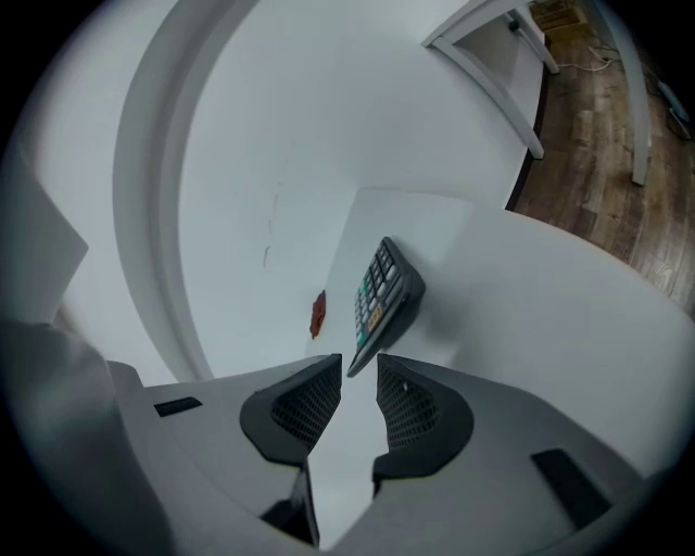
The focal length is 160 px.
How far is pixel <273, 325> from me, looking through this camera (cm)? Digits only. 61.5
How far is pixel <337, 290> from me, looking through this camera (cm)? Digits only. 42.7
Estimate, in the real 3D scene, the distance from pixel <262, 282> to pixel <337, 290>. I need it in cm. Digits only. 27.9
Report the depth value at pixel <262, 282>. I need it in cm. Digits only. 51.7
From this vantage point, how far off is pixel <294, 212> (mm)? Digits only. 431
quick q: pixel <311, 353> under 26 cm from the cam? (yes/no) no
